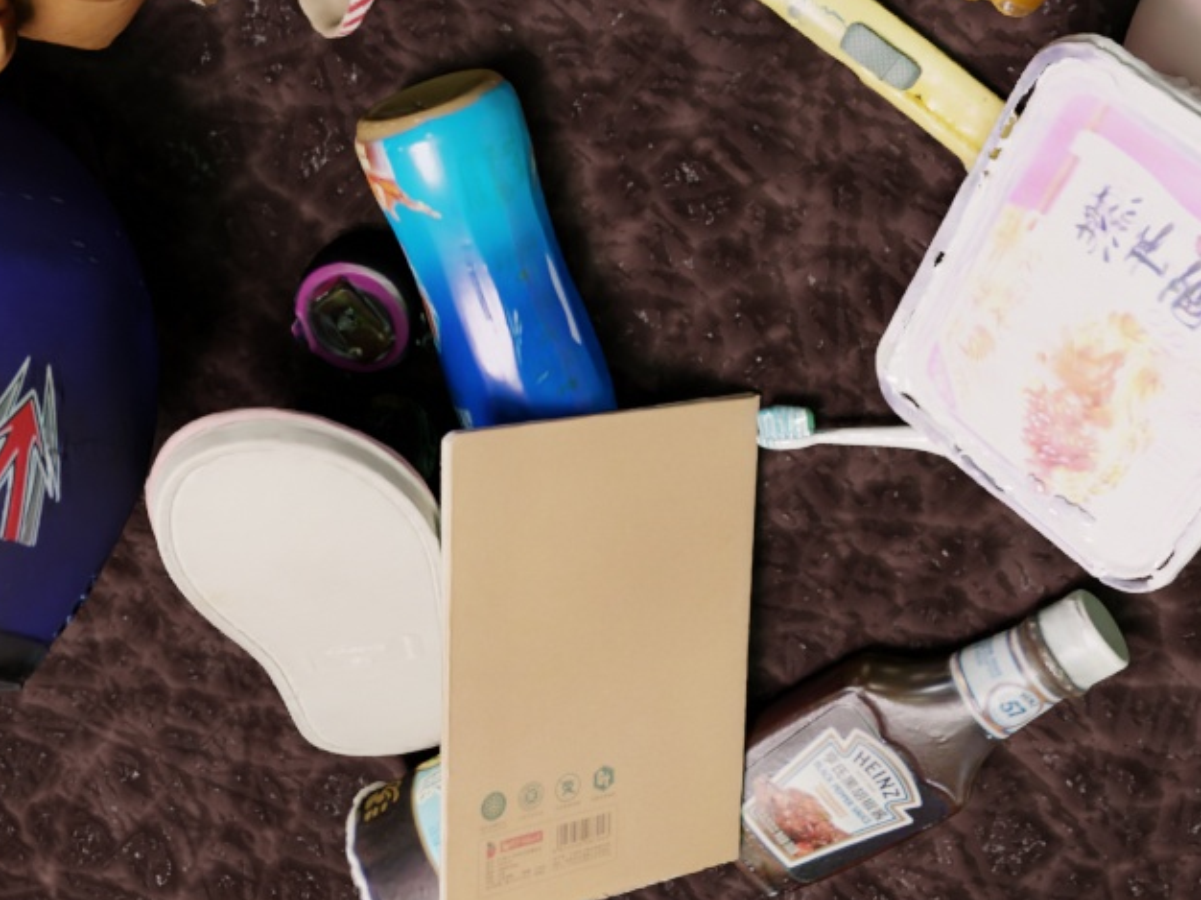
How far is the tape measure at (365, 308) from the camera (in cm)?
72.7
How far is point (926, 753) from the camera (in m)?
0.731
